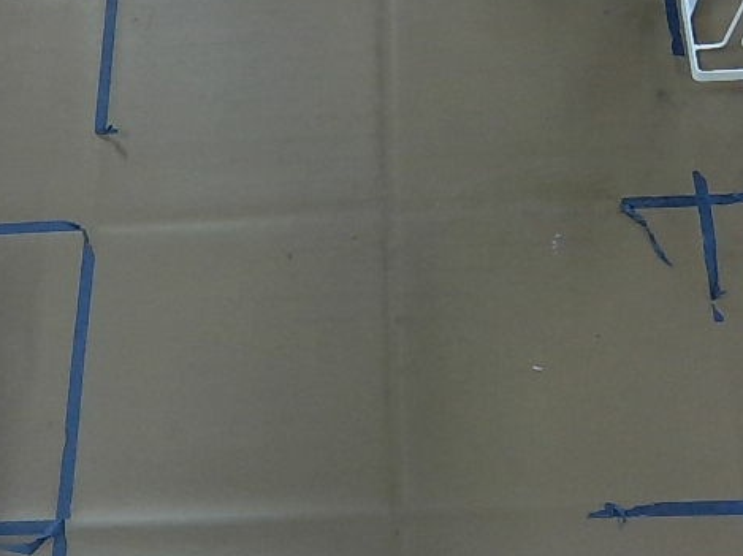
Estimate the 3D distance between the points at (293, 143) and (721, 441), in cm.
40.4
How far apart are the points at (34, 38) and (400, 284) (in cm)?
39.8
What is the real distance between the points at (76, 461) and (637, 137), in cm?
50.7
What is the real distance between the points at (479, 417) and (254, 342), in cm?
17.9
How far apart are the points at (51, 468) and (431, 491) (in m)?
0.28
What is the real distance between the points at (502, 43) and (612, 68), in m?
0.10
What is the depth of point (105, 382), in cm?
83.9
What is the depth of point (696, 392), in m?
0.81
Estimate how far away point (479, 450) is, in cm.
80.2
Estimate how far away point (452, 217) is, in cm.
88.1
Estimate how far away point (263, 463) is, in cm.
80.5
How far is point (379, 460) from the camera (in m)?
0.80
